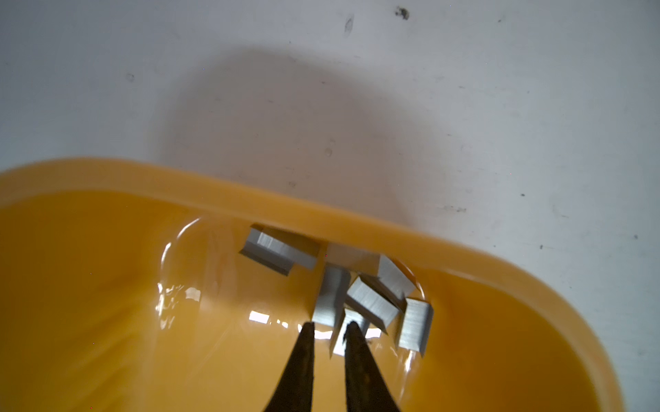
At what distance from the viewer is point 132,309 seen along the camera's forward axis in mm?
102

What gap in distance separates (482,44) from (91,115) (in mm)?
178

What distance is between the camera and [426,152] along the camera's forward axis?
109 millimetres

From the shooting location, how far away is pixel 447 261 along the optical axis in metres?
0.05

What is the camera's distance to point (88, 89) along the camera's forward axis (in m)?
0.10

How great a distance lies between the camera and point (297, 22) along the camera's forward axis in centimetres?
10.2

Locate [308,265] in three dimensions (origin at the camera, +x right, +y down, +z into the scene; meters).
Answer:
(-0.009, 0.026, 0.100)

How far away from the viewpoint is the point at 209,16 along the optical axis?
0.10 meters

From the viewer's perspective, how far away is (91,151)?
0.350ft

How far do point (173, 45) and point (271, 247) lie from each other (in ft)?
0.31

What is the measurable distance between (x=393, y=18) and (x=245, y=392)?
0.18 meters

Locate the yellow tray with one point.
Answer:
[285,203]

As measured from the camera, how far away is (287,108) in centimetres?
10.6

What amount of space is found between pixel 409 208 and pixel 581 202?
84 millimetres

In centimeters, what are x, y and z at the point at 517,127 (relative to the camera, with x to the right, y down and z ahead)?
(8.8, -3.2, 10.8)
